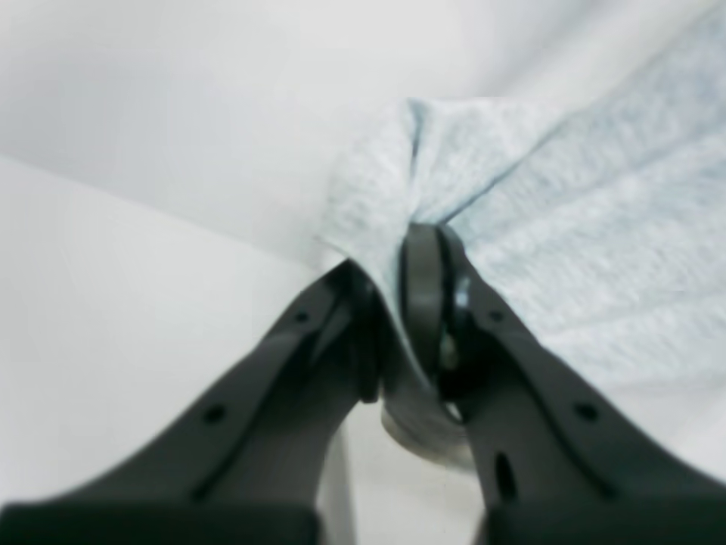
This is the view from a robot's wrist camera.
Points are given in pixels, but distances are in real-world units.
I want to know how far point (144, 61) is from point (90, 382).
roughly 40.3 cm
How far into the scene is point (534, 461), counting from the camera?
Its depth is about 6.3 cm.
How far is point (44, 404) from where the picture was taken?
About 52.1 cm from the camera.
I want to know how far point (90, 382) is from the camera.
Depth: 55.8 cm.
At what distance from the camera does point (194, 329) appear?
Somewhere near 65.9 cm.
What is the distance between the camera and point (24, 356)?
Estimated at 53.2 cm.
